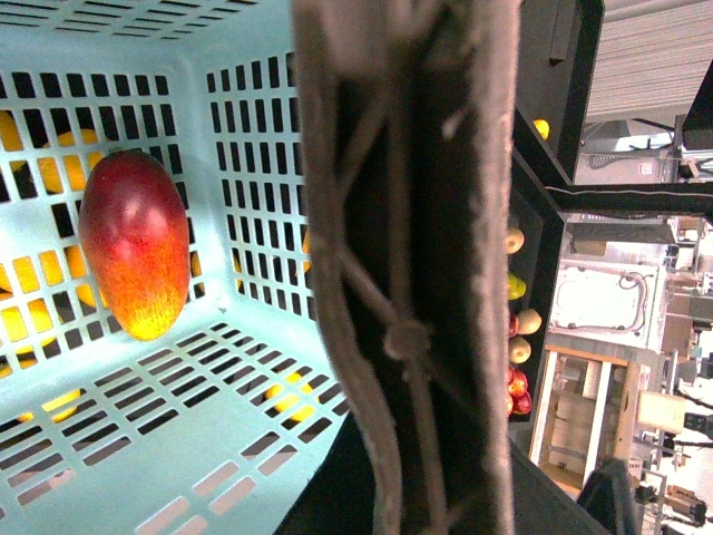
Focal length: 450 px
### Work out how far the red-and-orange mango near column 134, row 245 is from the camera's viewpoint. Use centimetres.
About 25.2 cm

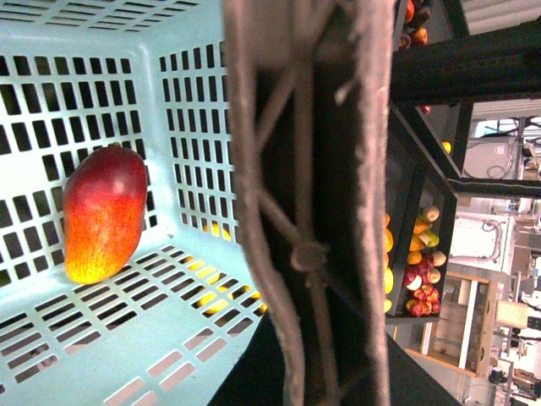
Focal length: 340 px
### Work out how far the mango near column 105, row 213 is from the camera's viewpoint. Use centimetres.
About 25.1 cm

